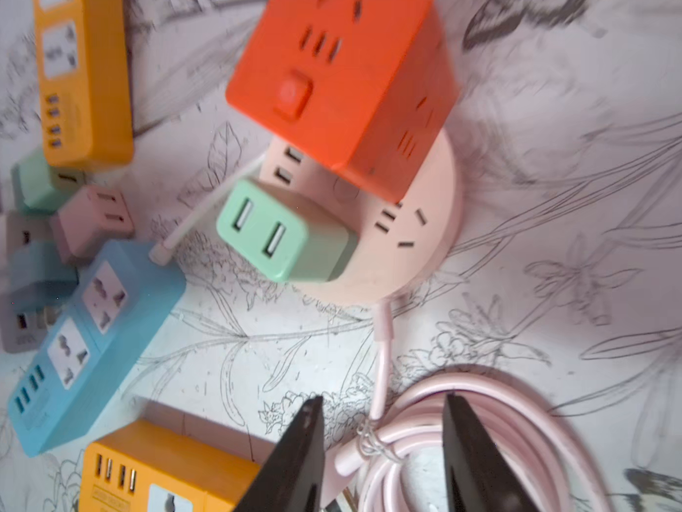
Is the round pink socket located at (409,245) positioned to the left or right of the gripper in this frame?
right
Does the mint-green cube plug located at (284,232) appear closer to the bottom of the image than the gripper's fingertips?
no
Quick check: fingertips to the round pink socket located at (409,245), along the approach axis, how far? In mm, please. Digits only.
71
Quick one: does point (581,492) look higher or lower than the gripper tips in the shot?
lower
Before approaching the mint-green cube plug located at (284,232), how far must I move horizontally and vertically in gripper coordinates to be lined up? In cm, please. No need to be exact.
left: 4 and up: 3
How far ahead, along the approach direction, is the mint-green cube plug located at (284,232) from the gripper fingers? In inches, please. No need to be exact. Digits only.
2
